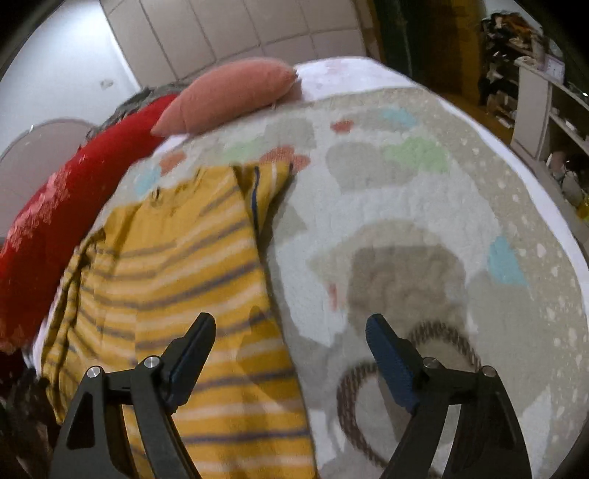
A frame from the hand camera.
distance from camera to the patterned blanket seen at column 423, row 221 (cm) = 18.5
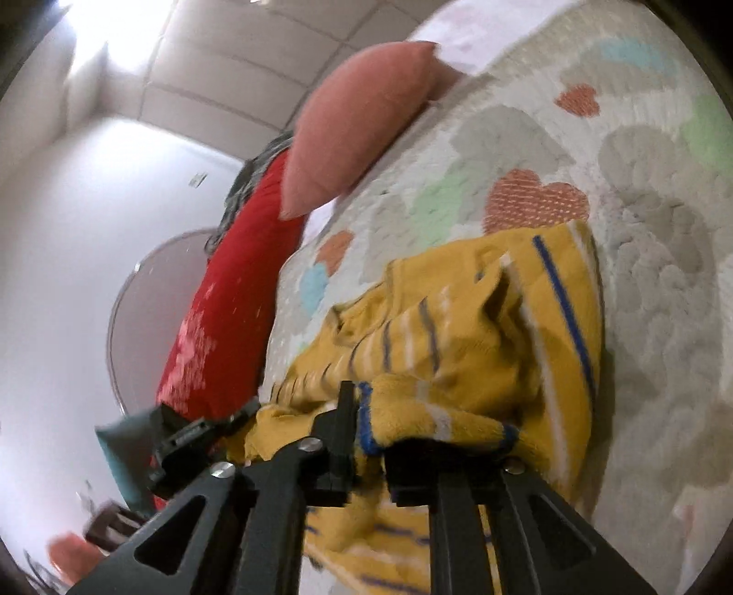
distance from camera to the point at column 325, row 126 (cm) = 36.1
